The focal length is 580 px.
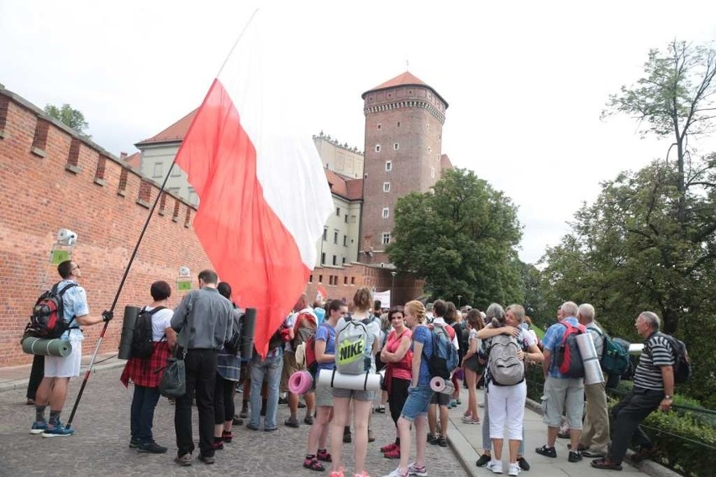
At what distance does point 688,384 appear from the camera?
18.5m

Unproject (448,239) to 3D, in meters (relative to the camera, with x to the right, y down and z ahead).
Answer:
(7.93, 0.11, 50.97)

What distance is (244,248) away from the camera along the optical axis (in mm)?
6105

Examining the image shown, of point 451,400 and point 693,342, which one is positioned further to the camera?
point 693,342

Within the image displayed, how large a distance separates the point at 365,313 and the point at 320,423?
1.29 m

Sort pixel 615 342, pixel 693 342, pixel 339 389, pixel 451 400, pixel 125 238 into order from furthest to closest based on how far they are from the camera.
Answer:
1. pixel 693 342
2. pixel 125 238
3. pixel 451 400
4. pixel 615 342
5. pixel 339 389

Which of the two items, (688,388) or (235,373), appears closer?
(235,373)

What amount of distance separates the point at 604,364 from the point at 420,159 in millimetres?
61885

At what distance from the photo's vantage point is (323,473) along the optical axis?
5621 millimetres

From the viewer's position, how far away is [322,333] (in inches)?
248

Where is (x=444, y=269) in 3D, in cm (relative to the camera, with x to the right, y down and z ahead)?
(745, 270, 4975)

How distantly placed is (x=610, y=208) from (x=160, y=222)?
57.9ft

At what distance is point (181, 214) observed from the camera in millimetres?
20266

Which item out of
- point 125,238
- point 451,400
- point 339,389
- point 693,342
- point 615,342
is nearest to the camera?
point 339,389

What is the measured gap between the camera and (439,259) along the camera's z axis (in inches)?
1960

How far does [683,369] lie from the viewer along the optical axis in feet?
19.4

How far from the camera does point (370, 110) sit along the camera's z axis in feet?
240

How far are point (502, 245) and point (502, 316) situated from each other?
152 feet

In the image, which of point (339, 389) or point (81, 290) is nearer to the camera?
point (339, 389)

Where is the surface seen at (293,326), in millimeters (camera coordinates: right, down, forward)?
(-934, 1275, 8430)

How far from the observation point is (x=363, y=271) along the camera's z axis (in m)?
59.0

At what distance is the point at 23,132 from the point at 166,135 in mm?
54858

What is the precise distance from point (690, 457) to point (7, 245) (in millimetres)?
11940
